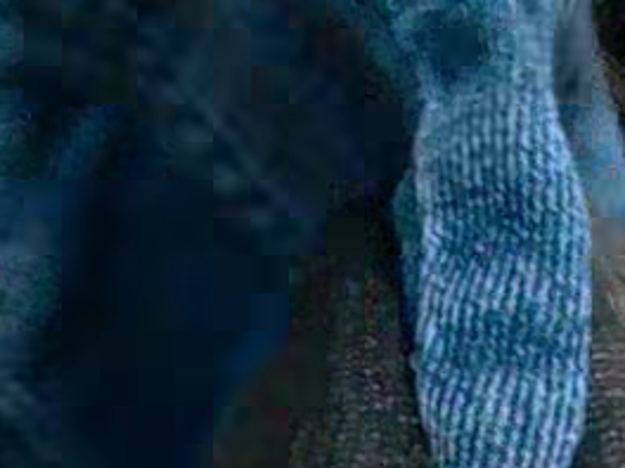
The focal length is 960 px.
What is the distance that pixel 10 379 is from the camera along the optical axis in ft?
0.577

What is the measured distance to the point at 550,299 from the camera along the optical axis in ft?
0.210

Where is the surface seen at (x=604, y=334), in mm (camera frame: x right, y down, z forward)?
(20, 7, 66)

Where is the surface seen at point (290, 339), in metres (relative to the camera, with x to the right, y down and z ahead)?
(-0.002, 0.007, 0.071)

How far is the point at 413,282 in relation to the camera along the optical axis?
6.8cm

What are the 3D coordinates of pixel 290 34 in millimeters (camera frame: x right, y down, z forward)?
(-2, -20, 95)

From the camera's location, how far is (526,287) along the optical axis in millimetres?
64

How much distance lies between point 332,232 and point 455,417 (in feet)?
0.074

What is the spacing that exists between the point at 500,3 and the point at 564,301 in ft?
0.086

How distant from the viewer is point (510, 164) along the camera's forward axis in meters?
0.068

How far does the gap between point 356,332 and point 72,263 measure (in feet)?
0.340

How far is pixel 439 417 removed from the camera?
0.063 metres

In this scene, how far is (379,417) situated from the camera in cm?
6.3

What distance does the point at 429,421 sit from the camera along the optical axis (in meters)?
0.063

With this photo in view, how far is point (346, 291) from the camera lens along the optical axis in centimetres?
7.1

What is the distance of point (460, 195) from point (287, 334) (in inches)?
0.64
